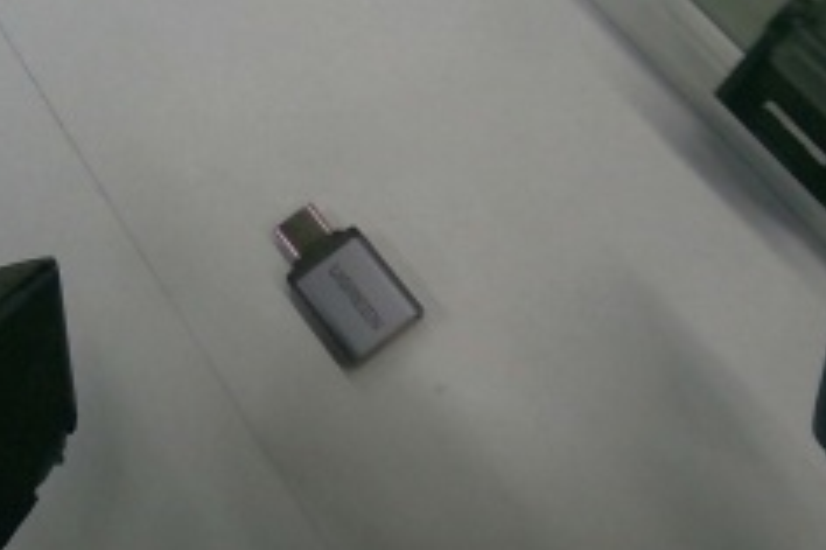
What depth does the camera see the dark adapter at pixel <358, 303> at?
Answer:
Approximately 4.7 inches.
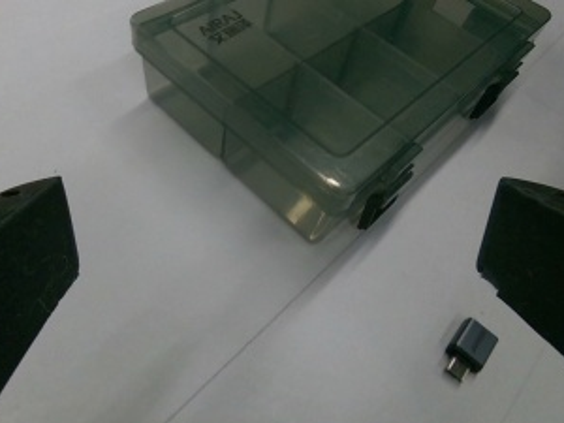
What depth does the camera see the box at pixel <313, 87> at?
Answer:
Approximately 7.2 inches.
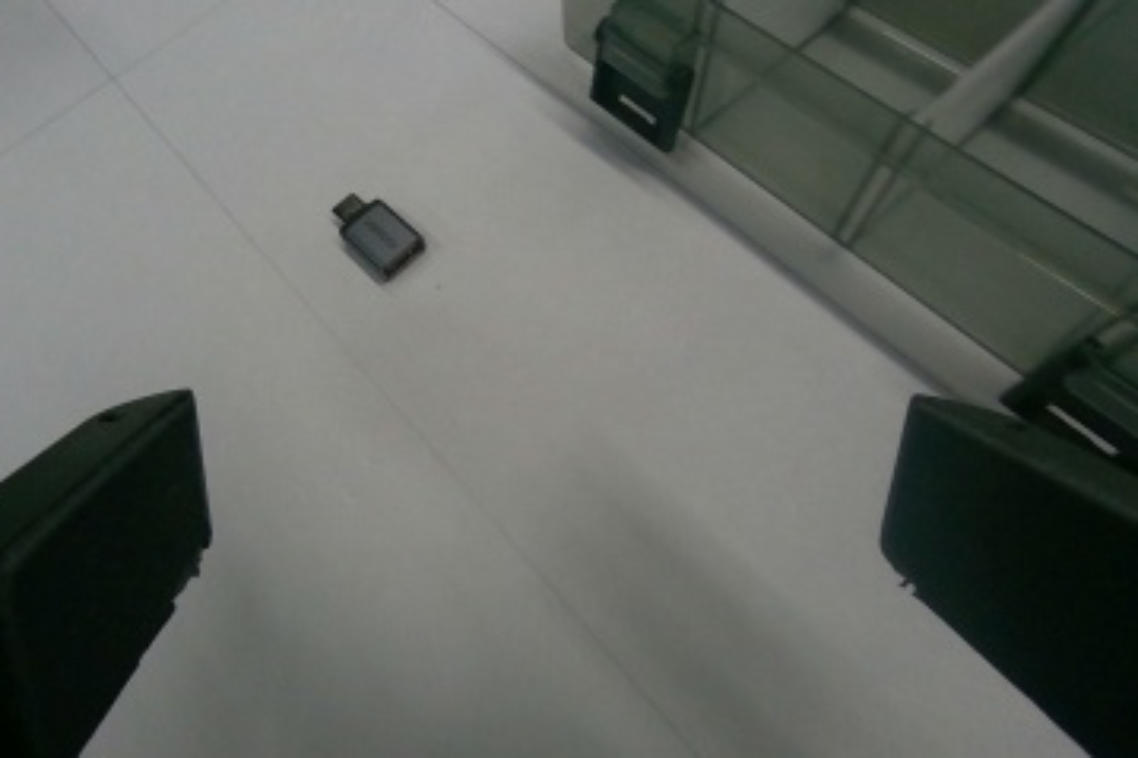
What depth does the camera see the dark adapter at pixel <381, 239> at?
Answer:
Approximately 6.9 inches.
